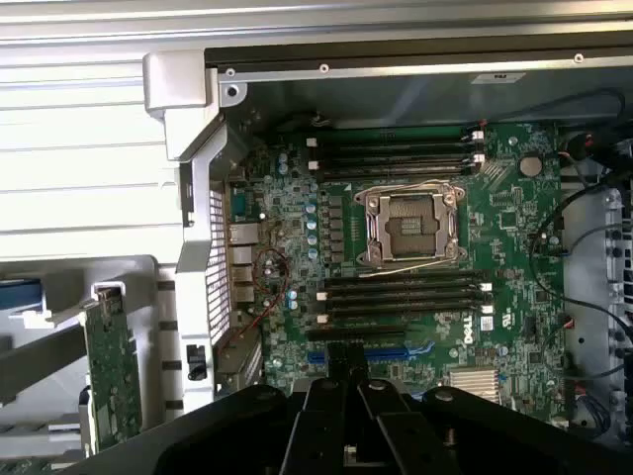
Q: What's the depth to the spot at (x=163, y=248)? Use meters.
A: 0.375 m
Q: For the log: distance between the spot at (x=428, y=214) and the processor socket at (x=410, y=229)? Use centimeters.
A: 2.1 cm
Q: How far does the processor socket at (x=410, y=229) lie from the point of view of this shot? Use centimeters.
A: 35.6 cm
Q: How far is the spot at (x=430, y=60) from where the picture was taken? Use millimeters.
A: 210 mm
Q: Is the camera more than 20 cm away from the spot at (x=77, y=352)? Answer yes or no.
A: Yes
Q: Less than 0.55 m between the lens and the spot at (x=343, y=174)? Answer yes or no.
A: Yes
